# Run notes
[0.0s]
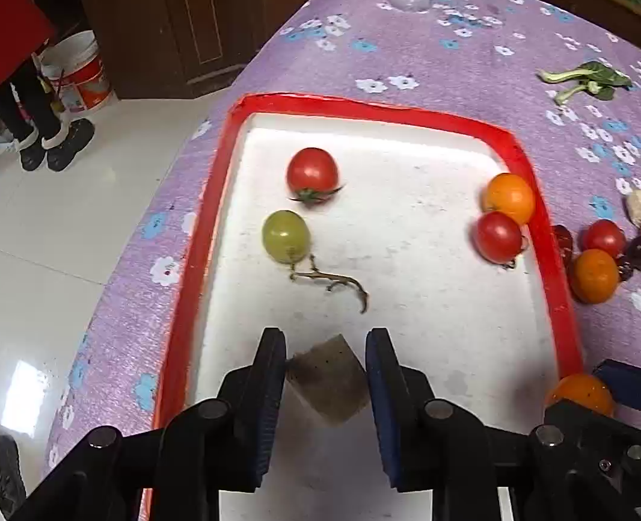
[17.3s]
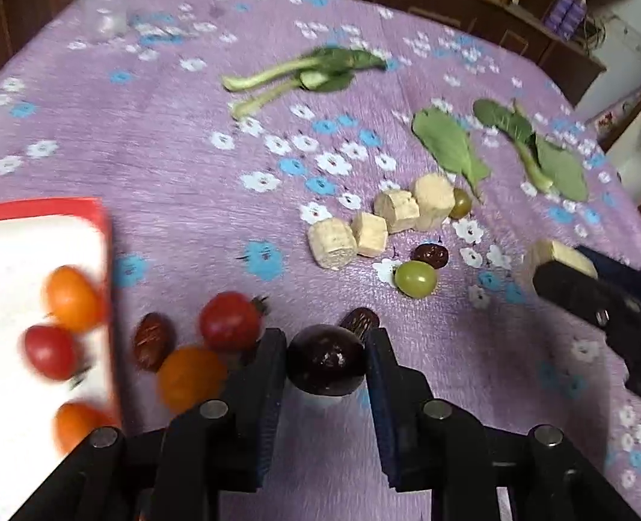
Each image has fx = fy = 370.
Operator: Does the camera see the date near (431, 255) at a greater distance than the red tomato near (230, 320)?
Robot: yes
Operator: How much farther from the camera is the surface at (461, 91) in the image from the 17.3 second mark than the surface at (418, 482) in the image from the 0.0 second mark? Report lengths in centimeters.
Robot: 35.8 cm
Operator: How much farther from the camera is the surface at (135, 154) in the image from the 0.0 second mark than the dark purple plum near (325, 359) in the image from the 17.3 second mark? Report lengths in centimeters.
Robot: 118.7 cm
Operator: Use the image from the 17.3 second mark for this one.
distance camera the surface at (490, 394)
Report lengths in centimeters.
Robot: 21.5 cm
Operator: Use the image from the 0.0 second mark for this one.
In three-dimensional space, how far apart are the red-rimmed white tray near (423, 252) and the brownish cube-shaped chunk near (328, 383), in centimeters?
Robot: 12.1 cm
